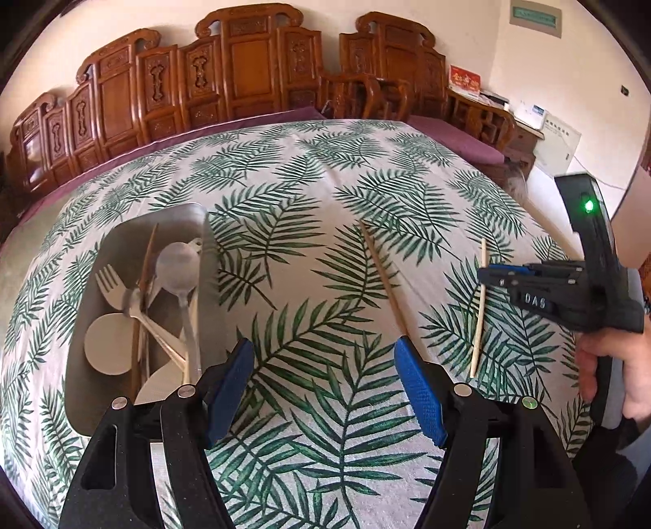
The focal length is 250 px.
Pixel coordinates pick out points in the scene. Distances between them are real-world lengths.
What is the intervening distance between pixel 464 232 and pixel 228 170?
0.369 m

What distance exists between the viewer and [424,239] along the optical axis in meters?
0.274

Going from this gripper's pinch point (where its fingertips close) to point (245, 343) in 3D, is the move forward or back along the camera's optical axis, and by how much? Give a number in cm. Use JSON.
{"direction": "back", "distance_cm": 2.1}

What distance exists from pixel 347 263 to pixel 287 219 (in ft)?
0.306

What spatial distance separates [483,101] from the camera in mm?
1121

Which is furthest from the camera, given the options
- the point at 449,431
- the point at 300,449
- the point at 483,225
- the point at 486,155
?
the point at 486,155

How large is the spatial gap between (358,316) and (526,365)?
17.8cm

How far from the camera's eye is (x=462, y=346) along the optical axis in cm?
18.8

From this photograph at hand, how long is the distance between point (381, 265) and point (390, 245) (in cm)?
3.3

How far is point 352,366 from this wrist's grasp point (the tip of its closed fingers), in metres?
0.060

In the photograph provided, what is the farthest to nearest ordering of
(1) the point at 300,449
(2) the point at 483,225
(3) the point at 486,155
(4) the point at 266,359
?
1. (3) the point at 486,155
2. (2) the point at 483,225
3. (4) the point at 266,359
4. (1) the point at 300,449

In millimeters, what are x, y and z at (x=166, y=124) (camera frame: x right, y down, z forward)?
(-765, -736, 857)

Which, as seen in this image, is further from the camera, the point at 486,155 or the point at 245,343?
the point at 486,155

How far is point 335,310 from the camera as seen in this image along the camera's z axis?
0.685 feet

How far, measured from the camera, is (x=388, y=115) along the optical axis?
2.528ft

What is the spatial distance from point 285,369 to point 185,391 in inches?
4.19

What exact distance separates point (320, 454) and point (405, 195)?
12.76 inches

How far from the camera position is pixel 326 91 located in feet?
3.031

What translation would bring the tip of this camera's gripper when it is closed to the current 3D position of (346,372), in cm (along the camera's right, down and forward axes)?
(1.6, 3.5, 4.4)

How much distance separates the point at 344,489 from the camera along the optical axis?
4.65 inches

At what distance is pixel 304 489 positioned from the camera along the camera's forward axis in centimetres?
11.8

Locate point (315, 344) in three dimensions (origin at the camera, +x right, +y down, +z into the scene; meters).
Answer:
(-0.007, 0.052, 0.188)

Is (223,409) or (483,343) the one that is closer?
(223,409)

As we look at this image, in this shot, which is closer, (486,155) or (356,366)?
(356,366)

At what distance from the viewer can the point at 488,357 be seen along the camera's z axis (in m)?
0.180

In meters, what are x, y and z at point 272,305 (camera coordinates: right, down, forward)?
(-0.045, 0.024, 0.208)

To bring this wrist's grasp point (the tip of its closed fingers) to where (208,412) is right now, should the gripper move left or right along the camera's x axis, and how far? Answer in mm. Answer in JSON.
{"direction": "left", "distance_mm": 39}
